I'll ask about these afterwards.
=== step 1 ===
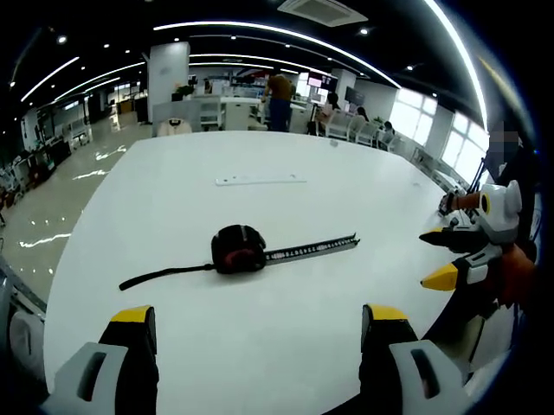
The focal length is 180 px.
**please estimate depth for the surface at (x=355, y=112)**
Measured from the camera, the surface at (x=355, y=112) is 323.1 cm away.

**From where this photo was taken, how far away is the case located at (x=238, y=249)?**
The z-distance from the camera to the case located at (x=238, y=249) is 26.6 cm.

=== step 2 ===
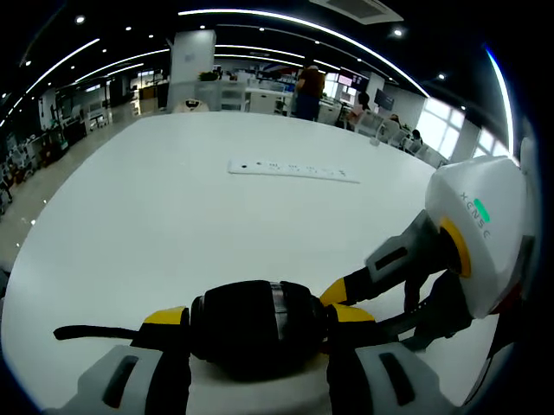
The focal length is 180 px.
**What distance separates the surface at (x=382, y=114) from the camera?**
The surface at (x=382, y=114) is at a depth of 281.5 cm.

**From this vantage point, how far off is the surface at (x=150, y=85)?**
Measured from the camera, the surface at (x=150, y=85) is 356.1 cm away.

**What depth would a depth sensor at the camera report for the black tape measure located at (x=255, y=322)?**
By my estimate, the black tape measure located at (x=255, y=322) is 7.2 cm from the camera.

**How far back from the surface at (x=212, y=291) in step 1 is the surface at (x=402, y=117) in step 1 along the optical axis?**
The surface at (x=402, y=117) in step 1 is more remote from the camera than the surface at (x=212, y=291) in step 1 by 337.9 cm.

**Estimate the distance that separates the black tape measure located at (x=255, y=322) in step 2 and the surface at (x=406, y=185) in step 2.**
The straight-line distance between the black tape measure located at (x=255, y=322) in step 2 and the surface at (x=406, y=185) in step 2 is 63.1 cm.

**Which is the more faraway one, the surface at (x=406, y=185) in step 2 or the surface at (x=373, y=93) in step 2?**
Measured from the camera, the farther of the surface at (x=406, y=185) in step 2 and the surface at (x=373, y=93) in step 2 is the surface at (x=373, y=93) in step 2.

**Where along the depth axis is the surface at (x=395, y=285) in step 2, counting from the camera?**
The surface at (x=395, y=285) in step 2 appears at a camera distance of 10.3 cm.

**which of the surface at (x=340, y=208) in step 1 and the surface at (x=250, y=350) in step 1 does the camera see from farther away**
Of the two, the surface at (x=340, y=208) in step 1 and the surface at (x=250, y=350) in step 1, the farther is the surface at (x=340, y=208) in step 1.

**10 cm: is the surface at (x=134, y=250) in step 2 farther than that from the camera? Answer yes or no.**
Yes

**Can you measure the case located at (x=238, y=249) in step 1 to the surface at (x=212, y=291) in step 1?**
As the crow flies, the case located at (x=238, y=249) in step 1 to the surface at (x=212, y=291) in step 1 is 8.9 cm.

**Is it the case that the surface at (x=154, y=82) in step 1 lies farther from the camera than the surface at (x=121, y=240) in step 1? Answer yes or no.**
Yes

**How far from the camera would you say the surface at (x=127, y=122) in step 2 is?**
From where the picture was taken, the surface at (x=127, y=122) in step 2 is about 292.7 cm away.

